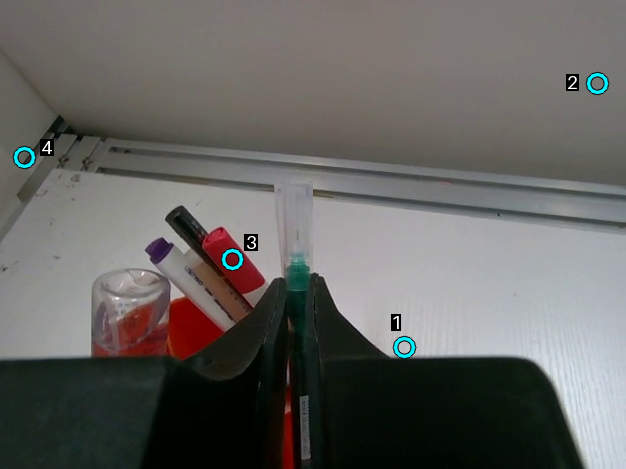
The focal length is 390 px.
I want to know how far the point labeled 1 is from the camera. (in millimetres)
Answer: Estimated at 272 millimeters.
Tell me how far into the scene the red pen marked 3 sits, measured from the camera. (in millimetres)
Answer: Roughly 160 millimeters.
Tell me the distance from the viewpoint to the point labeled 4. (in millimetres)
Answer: Somewhere near 402 millimeters.
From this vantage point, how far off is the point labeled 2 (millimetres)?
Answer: I'd estimate 278 millimeters.
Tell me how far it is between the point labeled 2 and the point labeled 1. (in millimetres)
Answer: About 237 millimeters apart.
